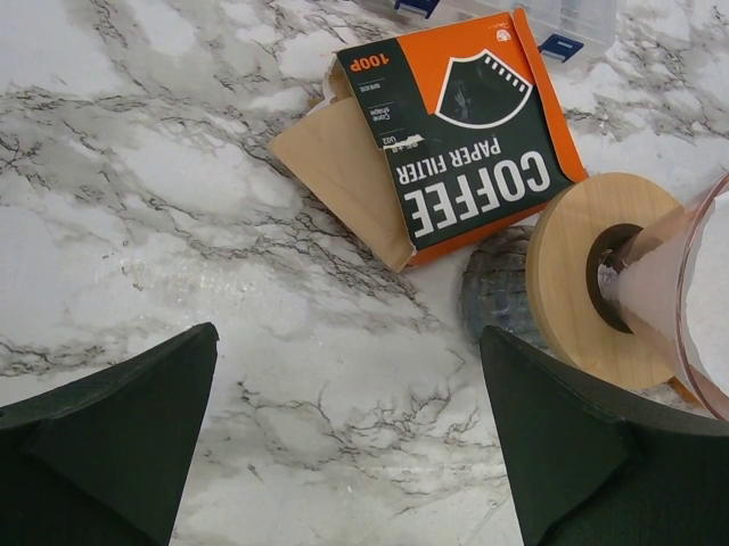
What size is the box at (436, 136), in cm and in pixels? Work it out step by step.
True span: about 18.2 cm
Edges: (307, 185), (553, 92)
Span in the image = sqrt((553 - 307)^2 + (185 - 92)^2) = 263 px
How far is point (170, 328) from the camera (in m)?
0.278
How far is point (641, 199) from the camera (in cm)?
25.2
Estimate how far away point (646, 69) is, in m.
0.407
